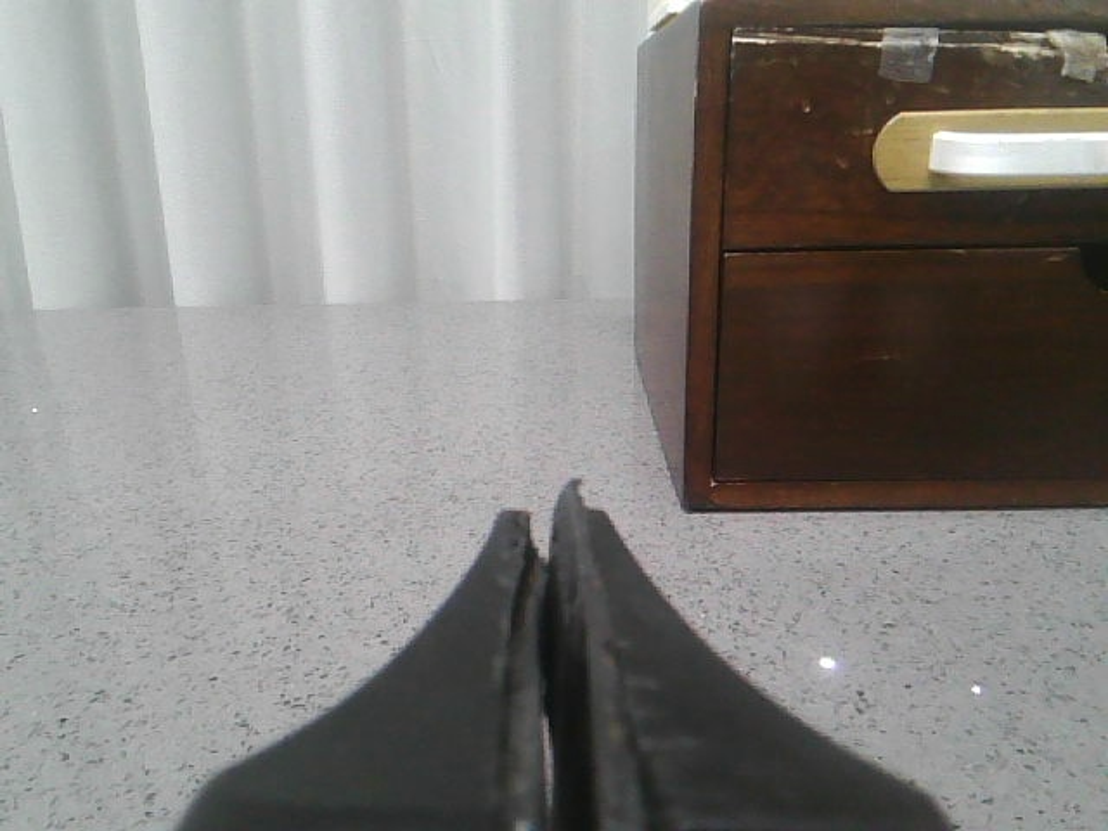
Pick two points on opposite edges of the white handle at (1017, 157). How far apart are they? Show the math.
Actual span ≈ 1.5 cm
Edges: (1017, 179), (1018, 134)
Span in the image = √((1018 − 1017)² + (179 − 134)²) = 45 px
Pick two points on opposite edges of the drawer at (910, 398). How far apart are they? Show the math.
Actual span ≈ 9.8 cm
Edges: (909, 251), (911, 479)
Span in the image = √((911 − 909)² + (479 − 251)²) = 228 px
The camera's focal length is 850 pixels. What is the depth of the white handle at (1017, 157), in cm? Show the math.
Distance from the camera = focal length × actual span ÷ span in the image = 850 × 1.5 ÷ 45 = 28.3 cm
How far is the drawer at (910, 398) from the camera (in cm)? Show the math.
Distance from the camera = focal length × actual span ÷ span in the image = 850 × 9.8 ÷ 228 = 36.5 cm
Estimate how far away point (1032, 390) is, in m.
0.349
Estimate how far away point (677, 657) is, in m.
0.080
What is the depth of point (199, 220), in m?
0.764
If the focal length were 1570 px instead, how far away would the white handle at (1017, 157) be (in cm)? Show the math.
Distance from the camera = focal length × actual span ÷ span in the image = 1570 × 1.5 ÷ 45 = 52.3 cm
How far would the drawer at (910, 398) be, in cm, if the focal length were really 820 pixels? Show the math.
Distance from the camera = focal length × actual span ÷ span in the image = 820 × 9.8 ÷ 228 = 35.2 cm
